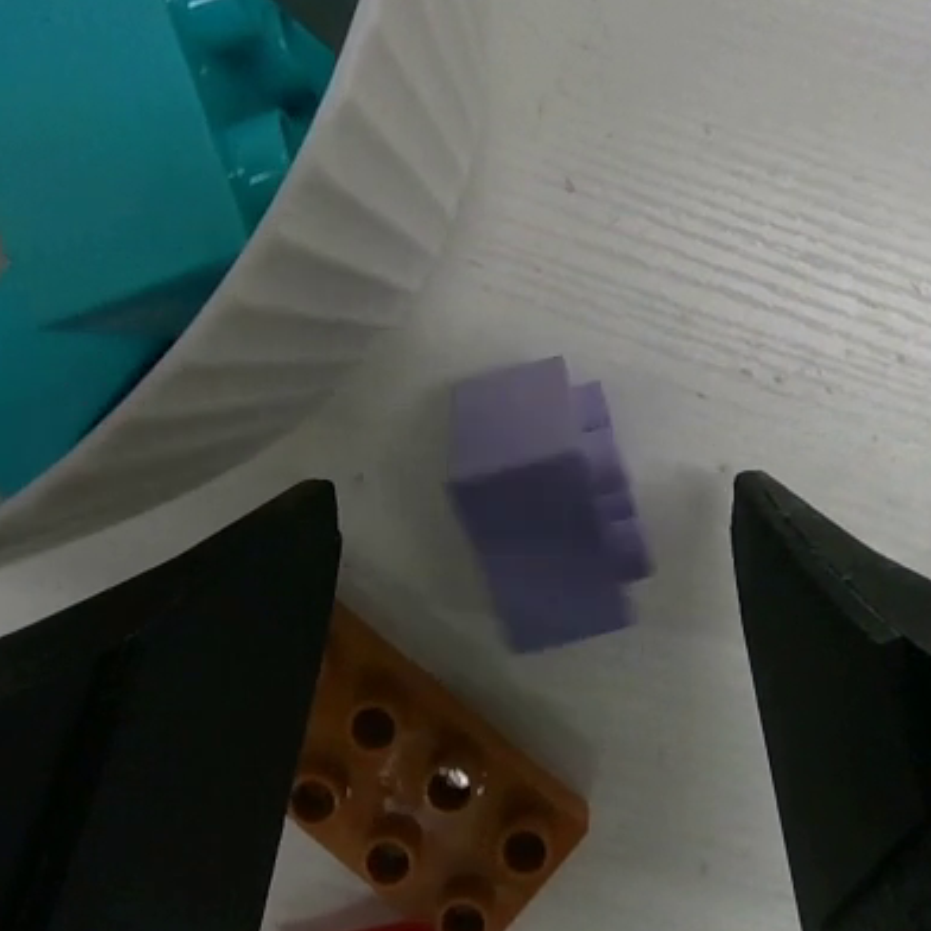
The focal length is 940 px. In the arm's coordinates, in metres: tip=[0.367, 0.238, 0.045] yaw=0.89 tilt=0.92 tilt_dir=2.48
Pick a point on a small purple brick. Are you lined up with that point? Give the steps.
Small purple brick: at (545, 504)
Going straight down, the gripper lands at: (534, 496)
Gap right in the image ≈ 0.002 m
Gap up in the image ≈ -0.001 m
Image right, in the arm's axes = (cos(yaw), sin(yaw)) = (cos(0.89), sin(0.89)) = (0.629, 0.777)
Image up, in the arm's axes = (-sin(yaw), cos(yaw)) = (-0.777, 0.629)
Move = gap right · image right + gap up · image up = 0.002 · (0.629, 0.777) + (-0.001) · (-0.777, 0.629) = (0.002, 0.001) m
Target = tip + move = (0.367, 0.238) + (0.002, 0.001) = (0.369, 0.239) m
Distance to move = √(0.002² + 0.001²) = 0.002 m
Lined up (within 0.02 m)? 0.002 < 0.02, so yes
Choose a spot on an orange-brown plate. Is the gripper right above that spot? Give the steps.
Orange-brown plate: at (433, 784)
Going straight down, the gripper lands at: (534, 496)
Gap right in the image ≈ -0.018 m
Gap up in the image ≈ -0.049 m
Image right, in the arm's axes = (cos(yaw), sin(yaw)) = (cos(0.89), sin(0.89)) = (0.629, 0.777)
Image up, in the arm's axes = (-sin(yaw), cos(yaw)) = (-0.777, 0.629)
Move = gap right · image right + gap up · image up = -0.018 · (0.629, 0.777) + (-0.049) · (-0.777, 0.629) = (0.027, -0.045) m
Target = tip + move = (0.367, 0.238) + (0.027, -0.045) = (0.394, 0.193) m
Distance to move = √(0.027² + (-0.045)²) = 0.052 m
Lined up (within 0.02 m)? 0.052 ≥ 0.02, so no
